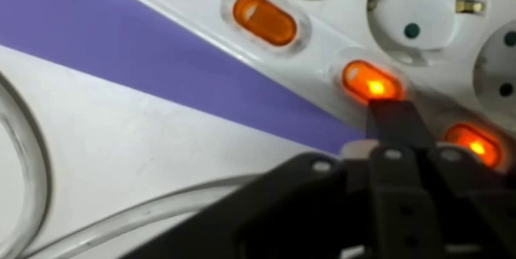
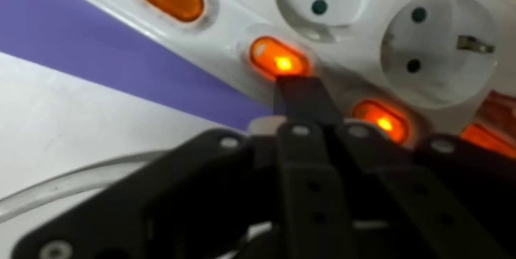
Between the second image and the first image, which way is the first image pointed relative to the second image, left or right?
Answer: Left
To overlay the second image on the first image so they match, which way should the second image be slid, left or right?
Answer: Right
